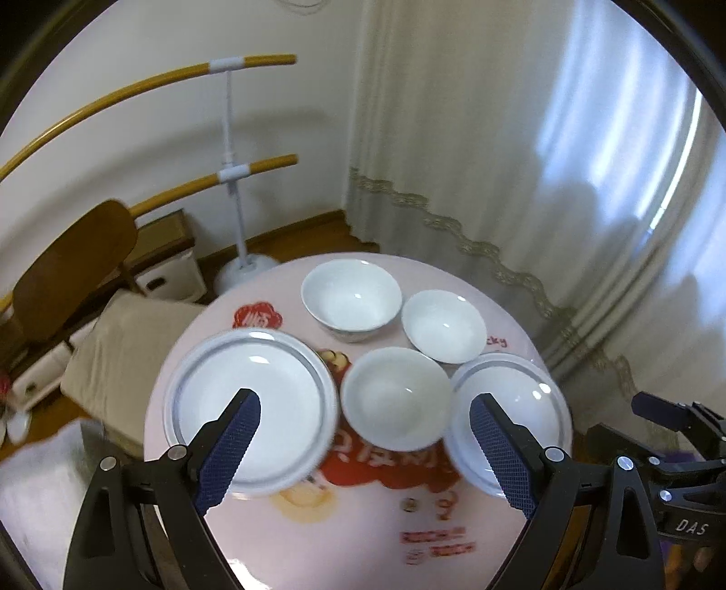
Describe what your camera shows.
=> White bowls and plates sit on a pink table with red printed designs, with a pale curtain, a wooden chair and a wall-side handrail behind it, and open gripper fingers in the foreground.
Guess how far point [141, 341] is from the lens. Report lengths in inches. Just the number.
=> 23.8
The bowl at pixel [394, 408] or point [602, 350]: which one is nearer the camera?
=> bowl at pixel [394, 408]
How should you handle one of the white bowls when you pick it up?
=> Grip it gently by the rim and keep it level, since it may be breakable.
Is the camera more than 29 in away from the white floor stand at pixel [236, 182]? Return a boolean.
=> true
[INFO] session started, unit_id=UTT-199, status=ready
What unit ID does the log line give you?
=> The unit ID is UTT-199.
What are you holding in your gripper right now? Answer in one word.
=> Nothing
